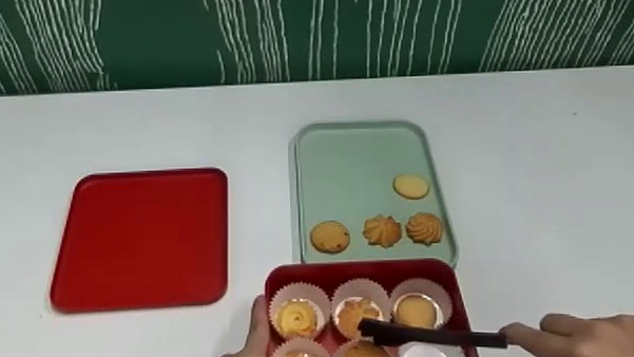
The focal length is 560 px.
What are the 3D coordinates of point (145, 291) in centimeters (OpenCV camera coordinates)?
(-18.1, 11.8, 57.3)

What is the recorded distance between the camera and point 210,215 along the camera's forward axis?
0.641m

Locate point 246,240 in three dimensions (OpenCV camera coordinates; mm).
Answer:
(-80, 70, 623)

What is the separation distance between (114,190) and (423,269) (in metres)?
0.369

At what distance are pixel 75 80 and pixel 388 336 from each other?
59.9cm

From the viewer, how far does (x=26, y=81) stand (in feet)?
2.659

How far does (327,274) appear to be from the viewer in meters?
0.549

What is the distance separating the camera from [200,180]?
670 millimetres

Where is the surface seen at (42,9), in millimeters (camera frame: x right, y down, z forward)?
(-364, -223, 721)

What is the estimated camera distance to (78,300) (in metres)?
0.559

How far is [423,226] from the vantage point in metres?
0.630

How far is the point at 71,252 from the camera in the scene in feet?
1.952

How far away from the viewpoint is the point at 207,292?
1.900ft

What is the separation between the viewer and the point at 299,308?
21.89 inches
